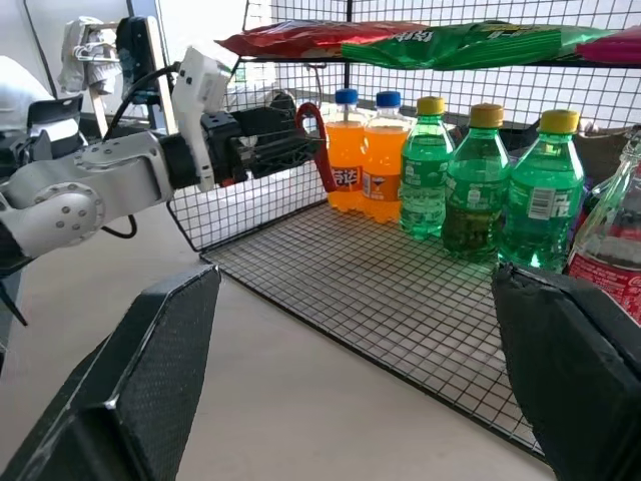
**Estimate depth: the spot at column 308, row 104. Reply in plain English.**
From the lens, the spot at column 308, row 104 is about 374 millimeters away.

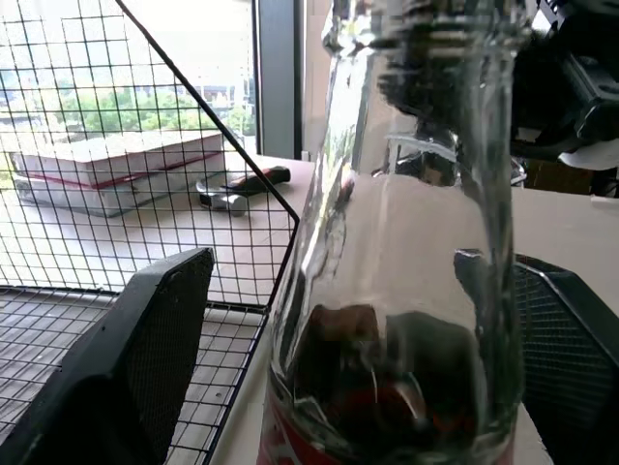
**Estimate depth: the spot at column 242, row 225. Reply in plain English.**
From the lens, the spot at column 242, row 225 is about 396 millimeters away.

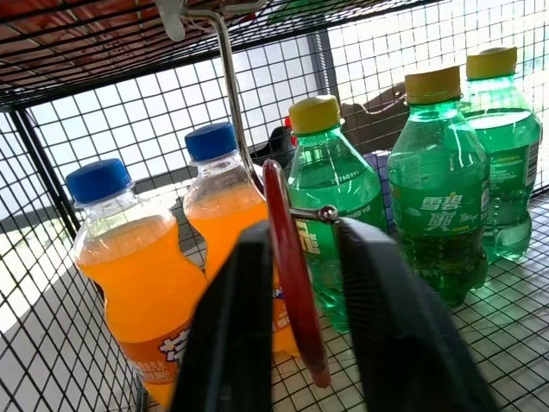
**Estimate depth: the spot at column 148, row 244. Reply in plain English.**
From the lens, the spot at column 148, row 244 is about 174 millimeters away.

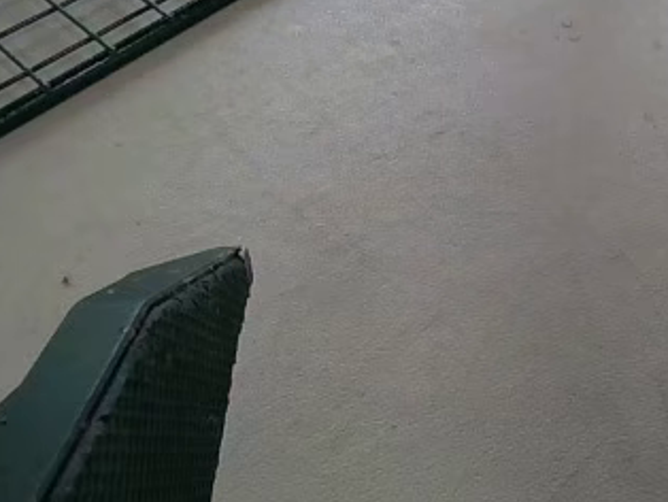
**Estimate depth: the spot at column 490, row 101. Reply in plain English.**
From the lens, the spot at column 490, row 101 is about 147 millimeters away.

